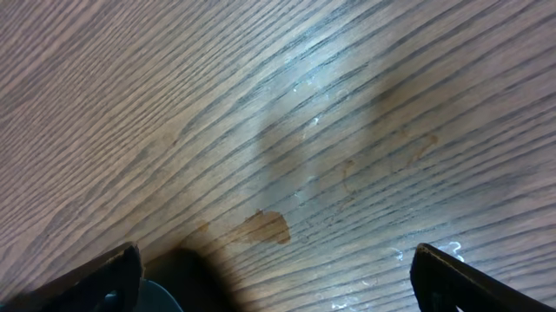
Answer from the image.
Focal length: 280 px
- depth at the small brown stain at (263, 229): 188 millimeters
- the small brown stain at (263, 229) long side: 35 millimeters
